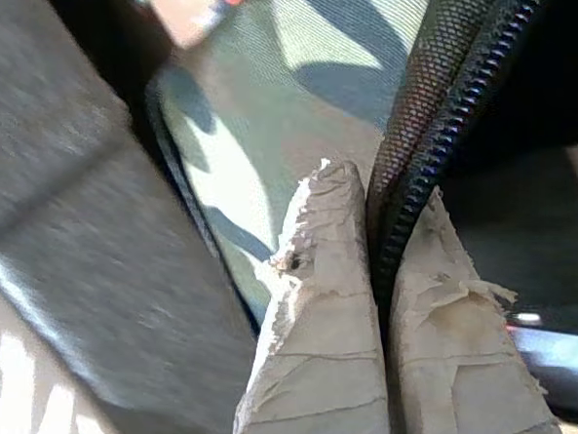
The camera sees point x=91, y=316 at a depth of 28.4 inches.
Point x=109, y=393 has a depth from the camera of 28.5 inches.
Looking through the camera, point x=206, y=320 is about 30.9 inches away.
Point x=73, y=368 appears at a camera distance of 27.9 inches.
